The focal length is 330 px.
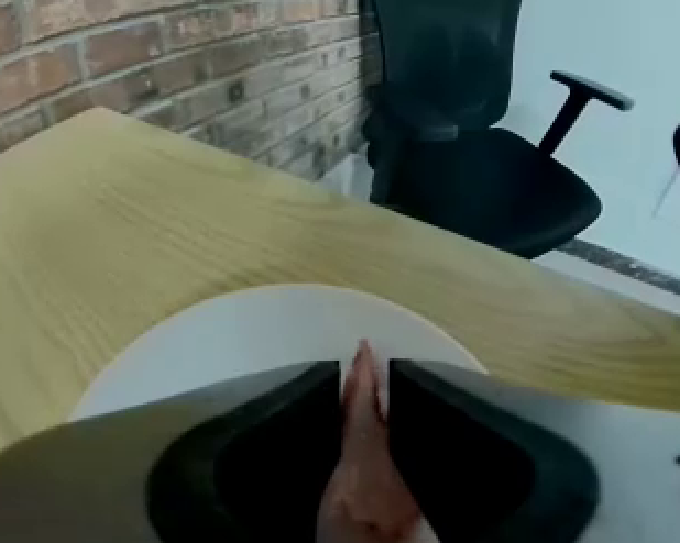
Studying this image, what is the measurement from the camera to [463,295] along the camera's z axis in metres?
0.151

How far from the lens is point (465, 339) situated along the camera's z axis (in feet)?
0.450

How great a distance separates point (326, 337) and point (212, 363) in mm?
43

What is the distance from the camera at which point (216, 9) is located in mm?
381

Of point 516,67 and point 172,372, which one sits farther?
point 516,67

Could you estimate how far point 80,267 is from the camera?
161 millimetres

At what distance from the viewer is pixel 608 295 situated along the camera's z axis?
146mm

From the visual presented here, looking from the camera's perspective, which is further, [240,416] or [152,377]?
[152,377]

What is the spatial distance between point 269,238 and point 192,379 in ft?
0.275

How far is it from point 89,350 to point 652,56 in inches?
53.03

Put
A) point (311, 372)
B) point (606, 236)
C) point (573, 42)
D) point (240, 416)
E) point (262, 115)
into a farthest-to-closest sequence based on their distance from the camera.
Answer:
point (606, 236), point (573, 42), point (262, 115), point (311, 372), point (240, 416)

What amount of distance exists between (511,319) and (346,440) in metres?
0.088

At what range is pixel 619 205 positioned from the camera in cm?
100.7

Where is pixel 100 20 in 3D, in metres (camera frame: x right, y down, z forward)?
(-0.289, -0.272, 0.267)

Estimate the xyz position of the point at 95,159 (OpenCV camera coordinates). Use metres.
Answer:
(-0.208, -0.085, 0.235)

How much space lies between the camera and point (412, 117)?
0.470 m

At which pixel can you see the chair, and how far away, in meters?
[458,69], 0.741 meters

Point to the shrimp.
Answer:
(366, 478)

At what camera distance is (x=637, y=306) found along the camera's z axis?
0.459 feet
